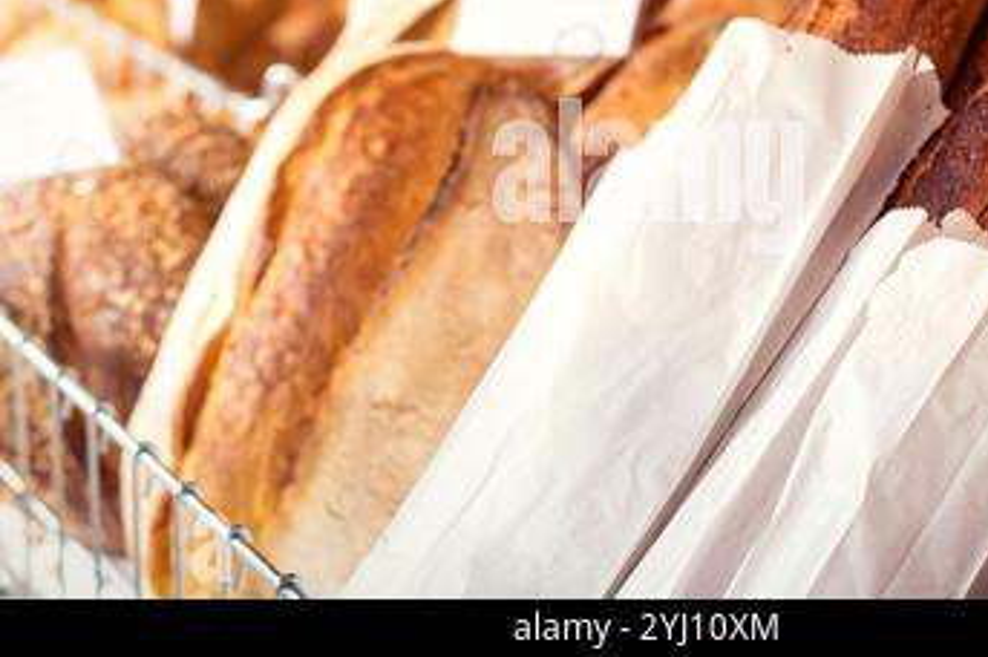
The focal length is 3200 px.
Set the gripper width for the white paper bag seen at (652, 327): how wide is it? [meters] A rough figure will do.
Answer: That'd be about 0.1 m.
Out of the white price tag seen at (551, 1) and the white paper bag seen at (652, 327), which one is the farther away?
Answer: The white price tag is farther.
